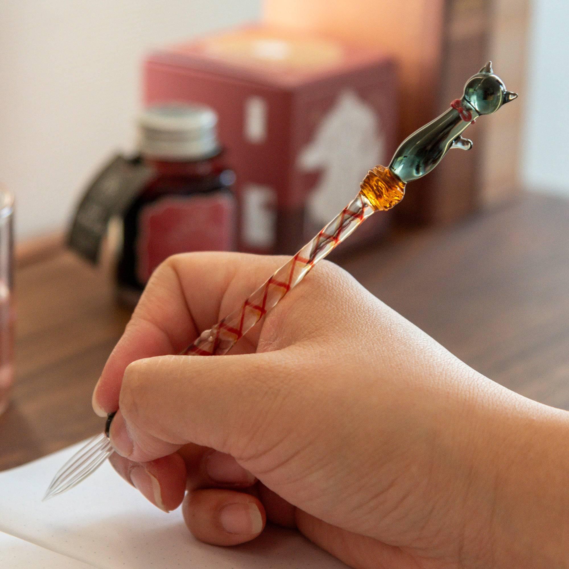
Prompt: What distance separates the red box from the camera? Answer in a sentence.
Response: Measured from the camera, the red box is 0.549 m away.

Prompt: How wide do my fingers need to spread to hold the silver bottle cap? Tell me briefly.
Response: The silver bottle cap has a width of 0.031 m.

Prompt: Tell me the width of the red box in the real world. Answer in a sentence.
Response: To fit around the red box, the fingers should spread 0.085 m.

Prompt: How long does the ink bottle at pixel (x=176, y=194) measure from end to end? Answer in a sentence.
Response: The object referred to as the ink bottle at pixel (x=176, y=194) is roughly 0.085 m long.

Prompt: What is the distance between the silver bottle cap at pixel (x=178, y=132) and the red box at pixel (x=286, y=124), measured point to point? Answer in a sentence.
Response: The estimated distance from the red box at pixel (x=286, y=124) to the silver bottle cap at pixel (x=178, y=132) is 0.054 m.

